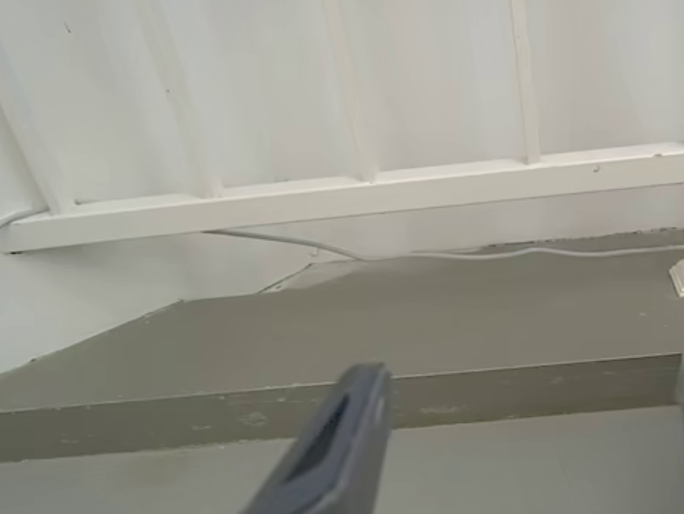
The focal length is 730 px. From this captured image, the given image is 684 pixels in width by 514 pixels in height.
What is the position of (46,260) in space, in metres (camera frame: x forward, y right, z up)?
(1.029, -0.365, -0.009)

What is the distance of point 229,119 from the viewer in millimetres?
1096

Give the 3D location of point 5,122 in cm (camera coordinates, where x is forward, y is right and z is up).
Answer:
(96.2, -38.1, 15.3)

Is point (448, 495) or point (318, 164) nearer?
point (448, 495)

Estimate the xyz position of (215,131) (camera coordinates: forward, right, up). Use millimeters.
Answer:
(1096, -166, 172)

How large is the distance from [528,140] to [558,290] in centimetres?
21.6

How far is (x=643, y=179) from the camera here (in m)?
0.793

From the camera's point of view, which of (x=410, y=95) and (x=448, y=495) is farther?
(x=410, y=95)

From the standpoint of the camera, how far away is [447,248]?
3.671 ft

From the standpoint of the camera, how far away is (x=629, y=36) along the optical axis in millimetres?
952

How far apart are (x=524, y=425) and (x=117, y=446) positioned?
497 millimetres

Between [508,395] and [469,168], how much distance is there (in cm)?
27.0

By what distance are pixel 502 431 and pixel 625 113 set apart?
50.3 centimetres

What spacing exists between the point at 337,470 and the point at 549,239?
41.35 inches

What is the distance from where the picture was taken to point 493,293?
3.109 ft

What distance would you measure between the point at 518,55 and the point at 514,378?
13.82 inches

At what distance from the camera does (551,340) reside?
815mm

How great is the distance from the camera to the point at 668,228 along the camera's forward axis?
1050 mm

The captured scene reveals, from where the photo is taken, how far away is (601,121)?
1.006 meters

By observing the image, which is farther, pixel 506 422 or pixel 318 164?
pixel 318 164

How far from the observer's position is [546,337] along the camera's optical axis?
82.3 centimetres
